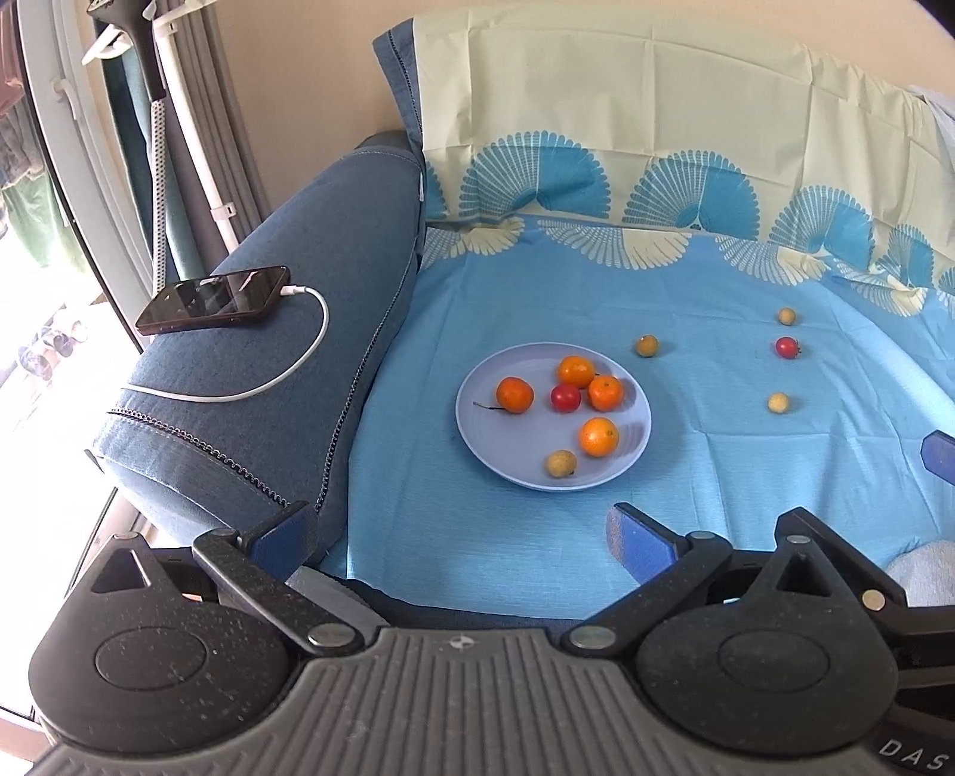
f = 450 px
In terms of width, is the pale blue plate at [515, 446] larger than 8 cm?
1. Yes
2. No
1.
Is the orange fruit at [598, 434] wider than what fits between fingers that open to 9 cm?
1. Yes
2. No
2.
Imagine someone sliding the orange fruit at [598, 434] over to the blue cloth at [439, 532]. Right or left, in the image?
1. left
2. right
1.
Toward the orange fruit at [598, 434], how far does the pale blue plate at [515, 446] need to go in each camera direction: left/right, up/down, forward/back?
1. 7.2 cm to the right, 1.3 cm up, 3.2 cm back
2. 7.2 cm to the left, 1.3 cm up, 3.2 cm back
1.
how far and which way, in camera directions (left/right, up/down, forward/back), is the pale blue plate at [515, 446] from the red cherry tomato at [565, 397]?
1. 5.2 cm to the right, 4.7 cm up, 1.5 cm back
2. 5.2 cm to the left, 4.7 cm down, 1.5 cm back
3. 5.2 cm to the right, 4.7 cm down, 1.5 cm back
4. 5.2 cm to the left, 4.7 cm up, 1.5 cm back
2.
